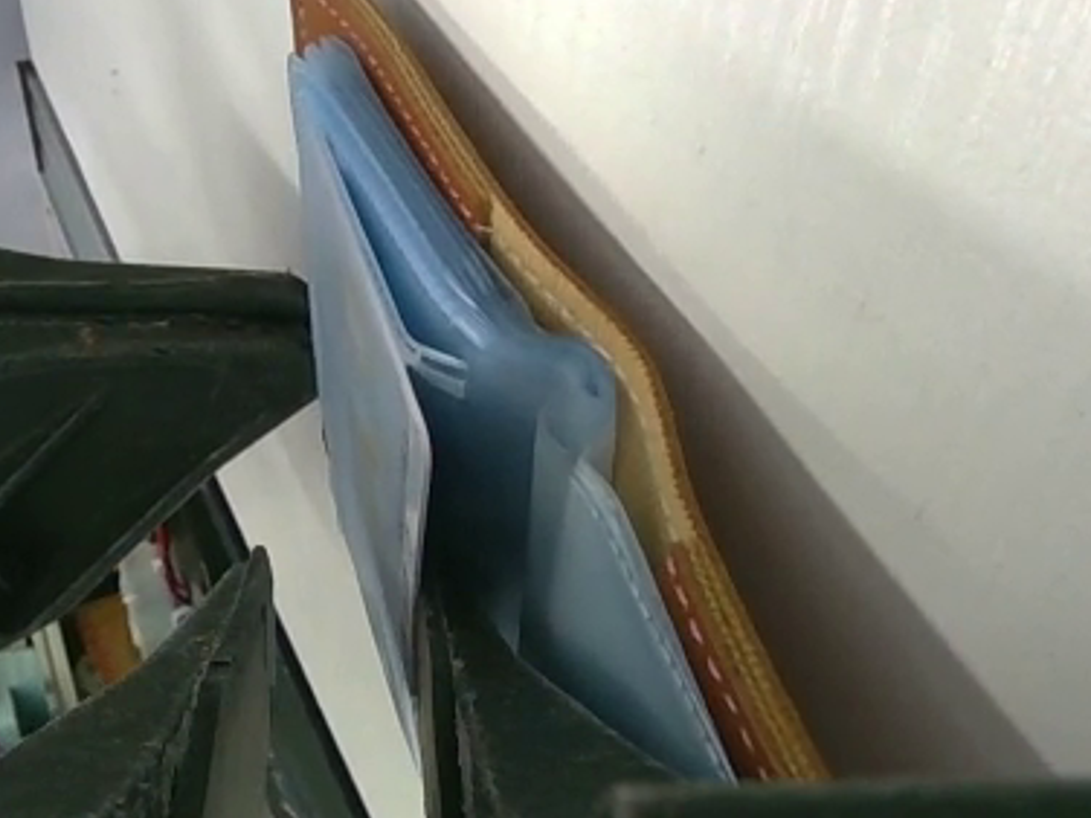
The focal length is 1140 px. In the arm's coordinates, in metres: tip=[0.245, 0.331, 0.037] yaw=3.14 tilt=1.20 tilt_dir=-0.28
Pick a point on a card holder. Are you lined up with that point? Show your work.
Card holder: at (515, 398)
Spot straight below the gripper: (381, 575)
Offset right in the picture ≈ 0.020 m
Offset up in the picture ≈ 0.038 m
Picture right, in the arm's axes = (cos(yaw), sin(yaw)) = (cos(3.14), sin(3.14)) = (-1.000, 0.002)
Picture up, in the arm's axes = (-sin(yaw), cos(yaw)) = (-0.002, -1.000)
Move = offset right * picture right + offset up * picture up = 0.020 * (-1.000, 0.002) + 0.038 * (-0.002, -1.000) = (-0.020, -0.038) m
Target = tip + move = (0.245, 0.331) + (-0.020, -0.038) = (0.225, 0.293) m
Distance to move = sqrt((-0.020)^2 + (-0.038)^2) = 0.043 m
Lined up (within 0.02 m)? 0.043 >= 0.02, so no
